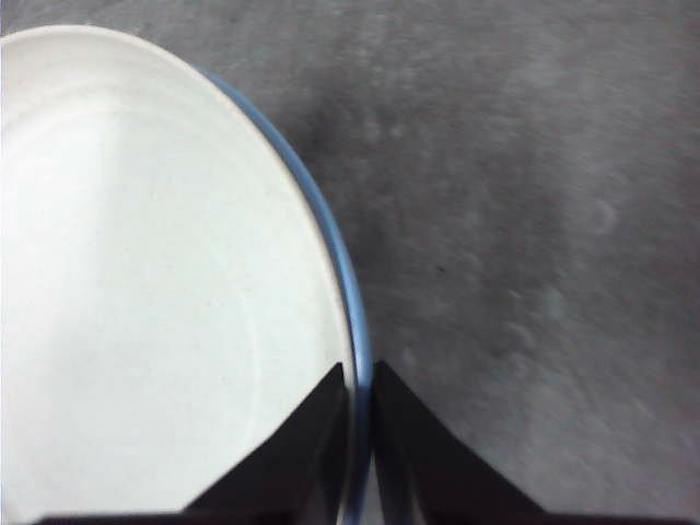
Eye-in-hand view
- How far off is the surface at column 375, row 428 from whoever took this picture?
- It's 11.0 cm away.
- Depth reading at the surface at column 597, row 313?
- Maybe 20.4 cm.
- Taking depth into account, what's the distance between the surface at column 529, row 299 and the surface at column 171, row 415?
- Estimated: 15.0 cm.
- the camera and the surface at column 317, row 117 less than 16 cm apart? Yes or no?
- no
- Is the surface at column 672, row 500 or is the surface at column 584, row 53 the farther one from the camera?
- the surface at column 584, row 53
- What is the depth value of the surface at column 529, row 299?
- It's about 21.6 cm away.
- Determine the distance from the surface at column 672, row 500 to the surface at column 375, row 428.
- Just about 13.7 cm.
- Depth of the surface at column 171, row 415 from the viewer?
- About 15.9 cm from the camera.
